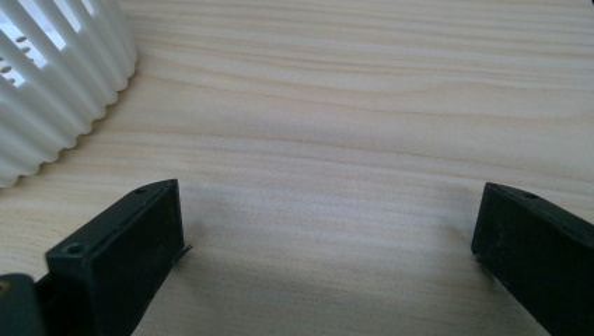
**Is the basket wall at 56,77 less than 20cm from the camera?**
Yep

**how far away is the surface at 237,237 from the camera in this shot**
13.5cm

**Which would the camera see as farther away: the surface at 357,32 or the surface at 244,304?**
The surface at 357,32

